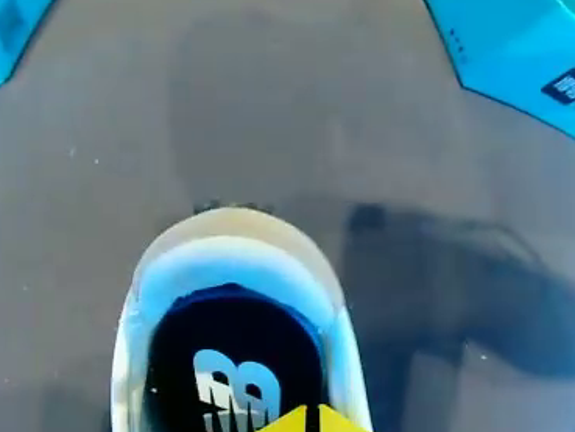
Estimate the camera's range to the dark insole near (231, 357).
~4 in
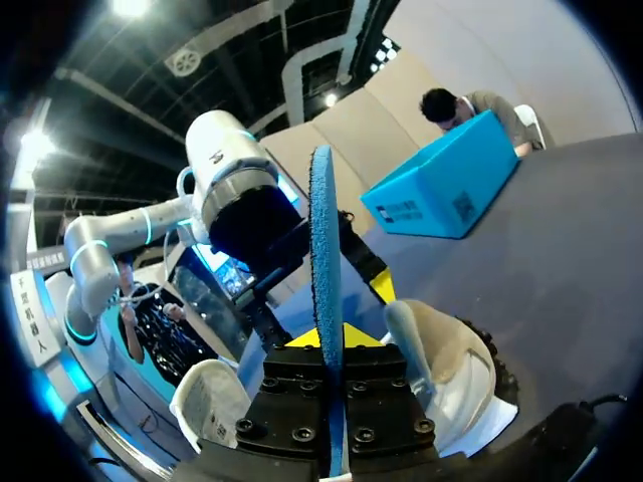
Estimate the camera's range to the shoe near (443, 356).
~3 in
